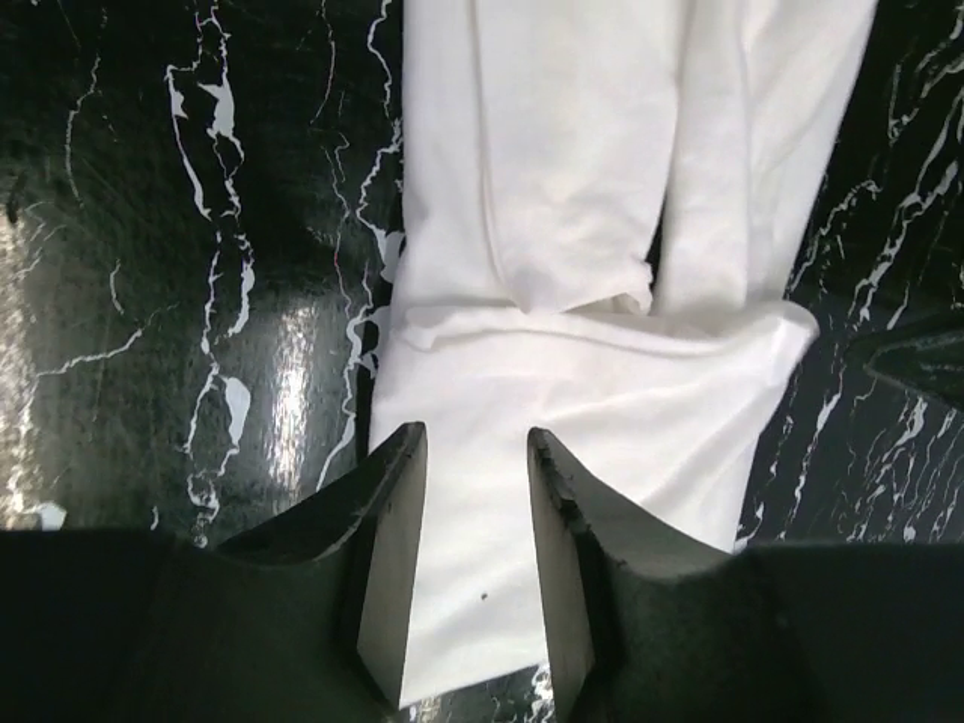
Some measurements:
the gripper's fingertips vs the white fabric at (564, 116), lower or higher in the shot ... lower
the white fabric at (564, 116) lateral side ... right
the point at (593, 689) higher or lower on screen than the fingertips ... lower
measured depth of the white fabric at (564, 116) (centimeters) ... 22
